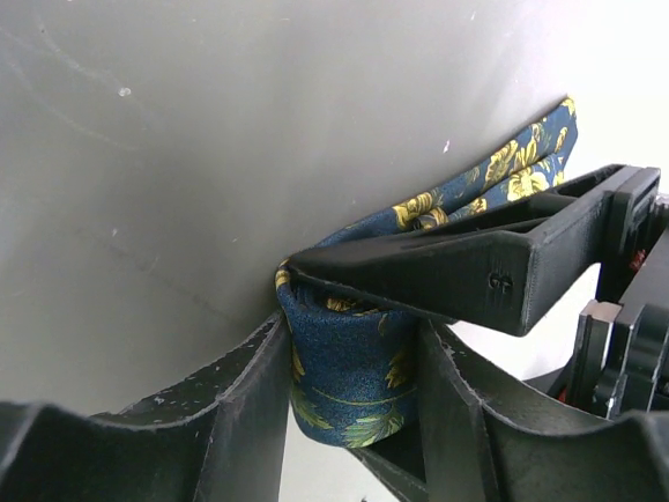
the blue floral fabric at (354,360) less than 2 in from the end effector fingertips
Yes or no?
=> yes
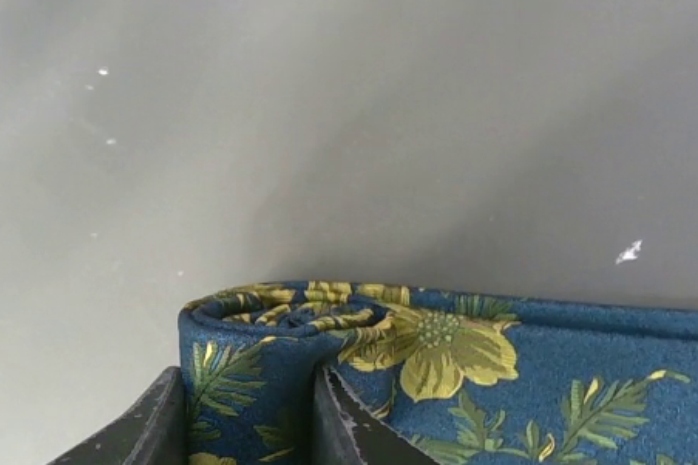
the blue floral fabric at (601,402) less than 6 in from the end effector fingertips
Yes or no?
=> yes
